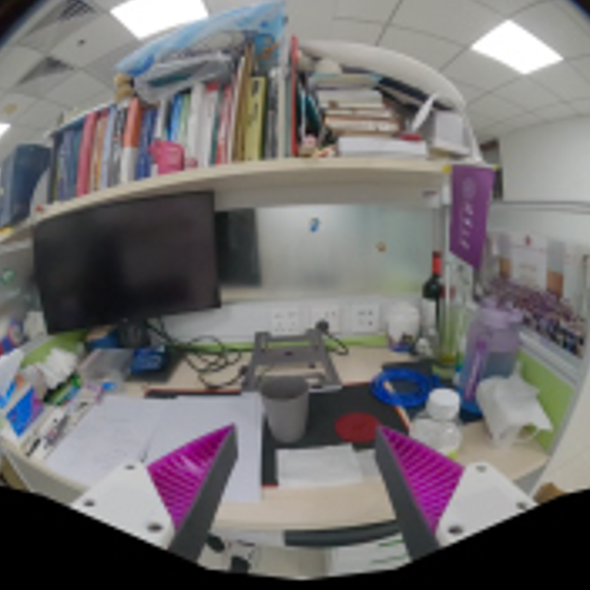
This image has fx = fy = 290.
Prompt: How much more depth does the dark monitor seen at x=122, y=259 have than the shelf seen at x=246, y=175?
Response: 4.3 inches

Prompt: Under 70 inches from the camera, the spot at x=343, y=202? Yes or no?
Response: yes

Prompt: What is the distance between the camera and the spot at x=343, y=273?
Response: 33.1 inches

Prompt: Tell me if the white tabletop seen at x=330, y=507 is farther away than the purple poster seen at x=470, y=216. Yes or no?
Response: no

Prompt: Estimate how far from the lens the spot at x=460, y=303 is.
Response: 24.1 inches

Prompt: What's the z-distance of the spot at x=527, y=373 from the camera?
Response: 16.0 inches

